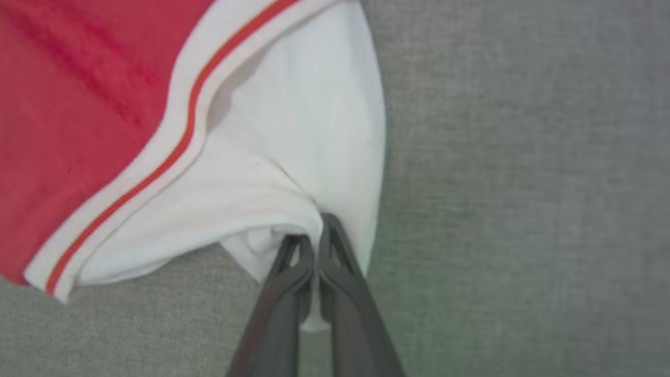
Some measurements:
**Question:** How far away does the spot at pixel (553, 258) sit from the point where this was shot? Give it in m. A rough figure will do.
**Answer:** Estimated at 0.11 meters.

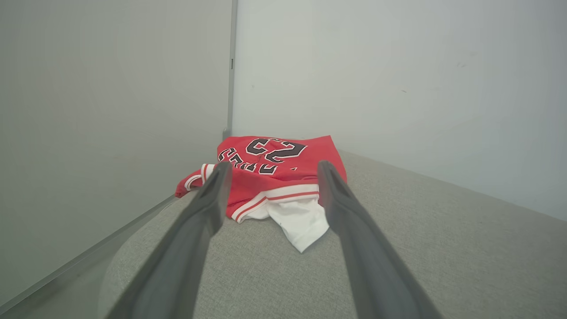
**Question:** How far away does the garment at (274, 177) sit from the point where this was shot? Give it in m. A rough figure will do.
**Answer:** Estimated at 0.31 meters.

